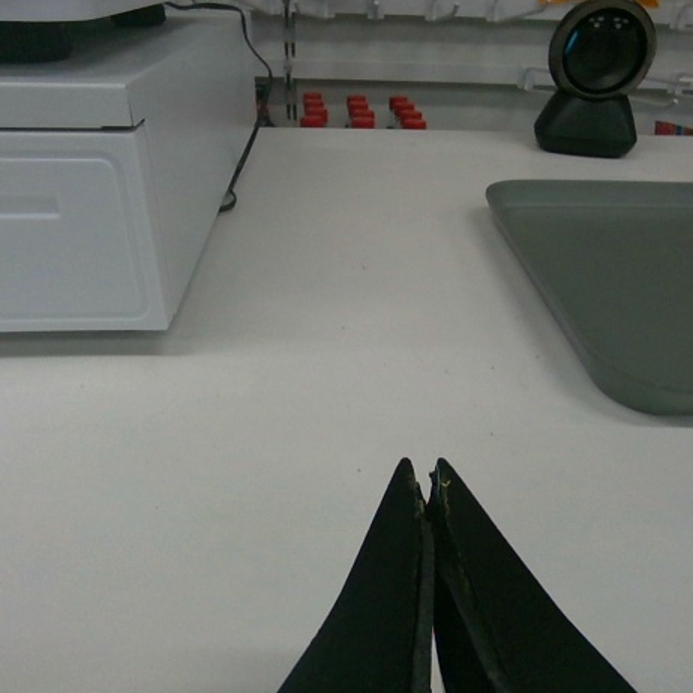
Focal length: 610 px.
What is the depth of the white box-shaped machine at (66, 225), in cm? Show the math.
Actual size ~ 11.0 cm
Edge pixels: (64, 61), (68, 329)
Size in the image = sqrt((68 - 64)**2 + (329 - 61)**2) = 268 px
Depth = focal length * actual size / size in the image = 610 * 11.0 / 268 = 25.0 cm
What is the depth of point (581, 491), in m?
0.211
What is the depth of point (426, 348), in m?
0.288
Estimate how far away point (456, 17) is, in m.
1.033
